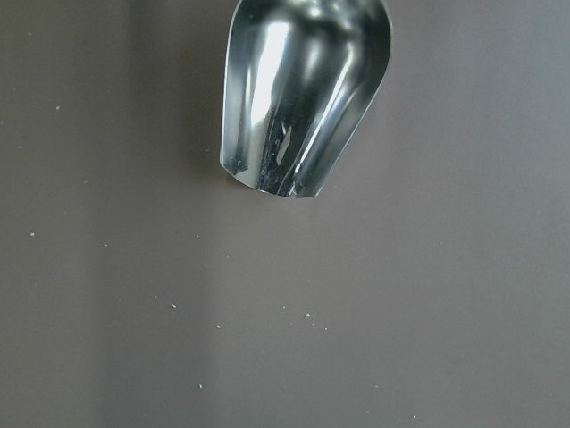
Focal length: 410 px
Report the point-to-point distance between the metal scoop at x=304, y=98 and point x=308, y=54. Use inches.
1.1
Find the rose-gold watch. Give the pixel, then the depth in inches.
Not found.
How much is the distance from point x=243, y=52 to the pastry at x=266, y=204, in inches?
No pastry visible.
